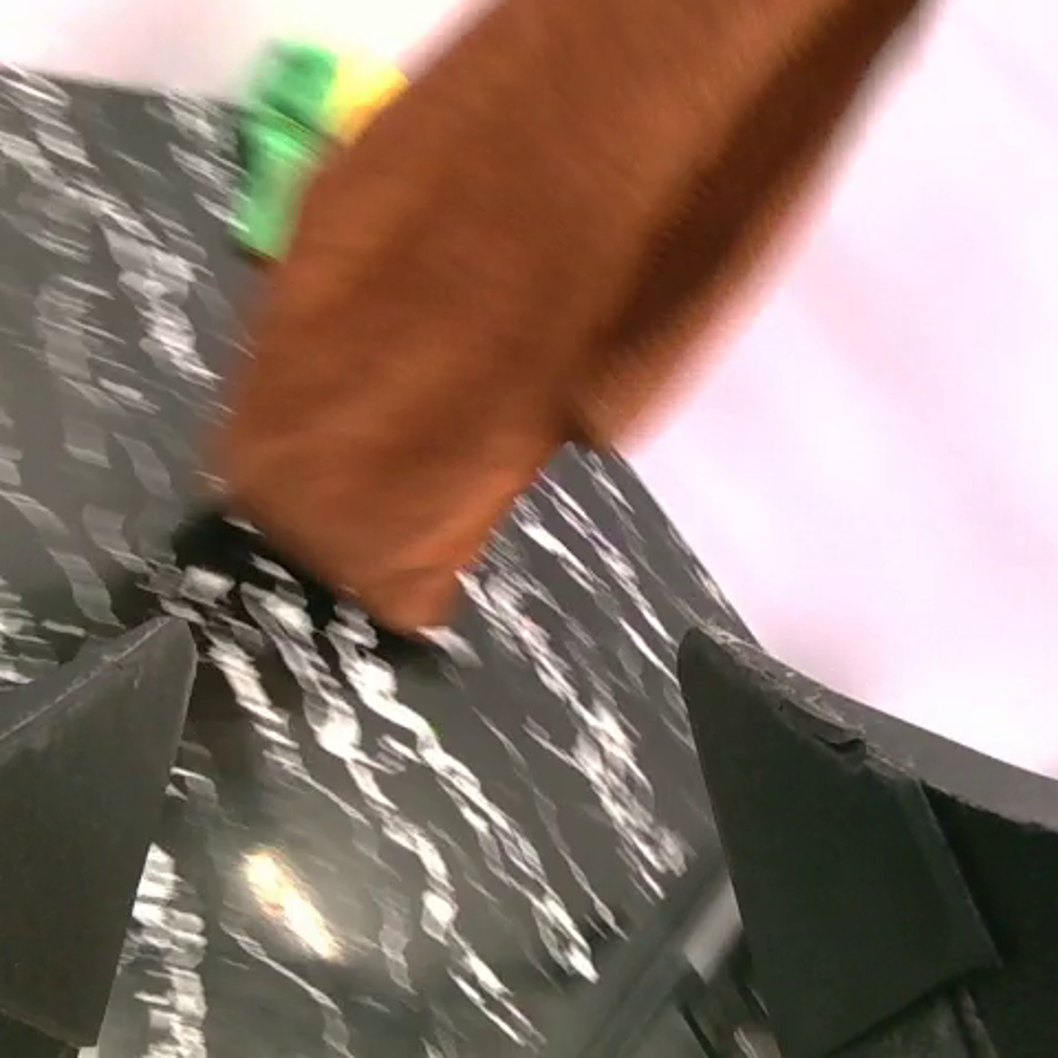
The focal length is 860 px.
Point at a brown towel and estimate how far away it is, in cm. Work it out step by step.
Pixel: (510, 265)
Endpoints: (404, 96), (689, 358)
Apparent span = √((689 - 404)² + (358 - 96)²) = 387 px
True span ≈ 14.1 cm
Depth = focal length × true span / apparent span = 860 × 14.1 / 387 = 31.3 cm
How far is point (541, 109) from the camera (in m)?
0.29
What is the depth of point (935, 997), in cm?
7.6
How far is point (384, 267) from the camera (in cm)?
34.3
